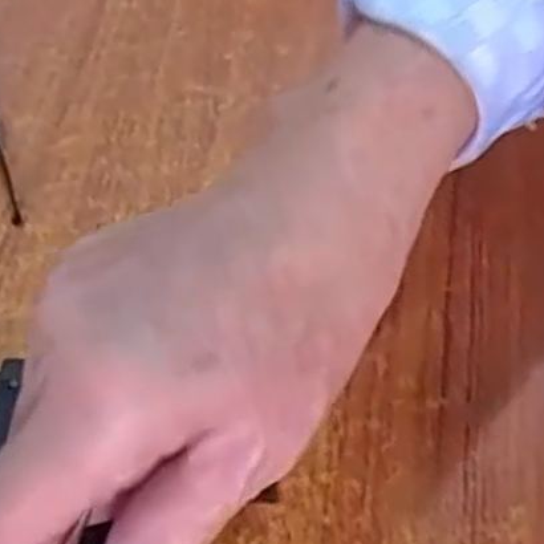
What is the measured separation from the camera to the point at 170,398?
20.8 centimetres

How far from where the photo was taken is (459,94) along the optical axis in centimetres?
23.5

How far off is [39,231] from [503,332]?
17.2 cm

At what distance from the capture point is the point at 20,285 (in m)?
0.340

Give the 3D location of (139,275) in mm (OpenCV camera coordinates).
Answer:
(-31, 0, 222)

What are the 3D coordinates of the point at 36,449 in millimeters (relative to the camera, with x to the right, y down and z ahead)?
(-50, 37, 207)

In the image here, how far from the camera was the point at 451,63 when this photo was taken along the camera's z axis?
238 millimetres

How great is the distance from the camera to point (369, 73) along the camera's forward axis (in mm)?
239

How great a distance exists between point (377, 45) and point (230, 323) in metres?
0.087

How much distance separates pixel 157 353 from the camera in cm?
20.8

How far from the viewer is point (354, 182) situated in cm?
22.9

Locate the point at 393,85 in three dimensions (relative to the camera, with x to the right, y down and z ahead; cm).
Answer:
(3.2, -4.9, 23.5)

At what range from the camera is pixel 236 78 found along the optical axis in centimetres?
38.1

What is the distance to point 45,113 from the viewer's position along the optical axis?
0.382m

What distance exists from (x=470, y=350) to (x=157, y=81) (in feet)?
0.564

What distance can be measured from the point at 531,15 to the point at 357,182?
73 mm
